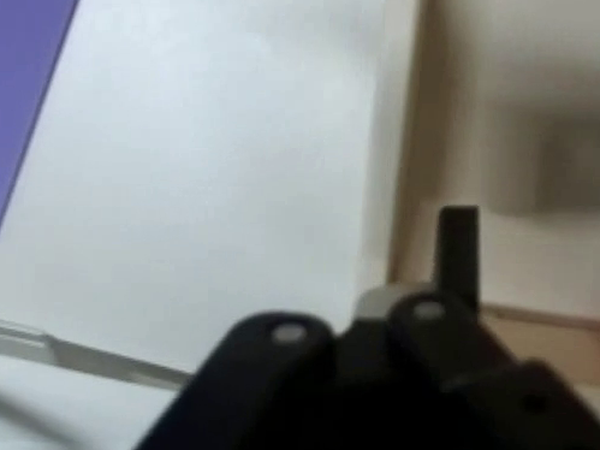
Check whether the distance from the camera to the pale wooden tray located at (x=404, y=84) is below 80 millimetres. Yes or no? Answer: no
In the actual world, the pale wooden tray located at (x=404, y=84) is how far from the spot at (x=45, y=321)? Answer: They're about 110 millimetres apart.
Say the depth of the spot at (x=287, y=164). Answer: It's roughly 205 millimetres from the lens.
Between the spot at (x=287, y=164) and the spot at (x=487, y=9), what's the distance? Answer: Looks like 57 millimetres.
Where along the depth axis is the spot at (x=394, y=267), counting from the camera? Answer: 203 millimetres or so.
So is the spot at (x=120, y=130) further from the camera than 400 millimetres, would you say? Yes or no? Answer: no
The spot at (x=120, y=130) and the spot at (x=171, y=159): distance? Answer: 12 millimetres
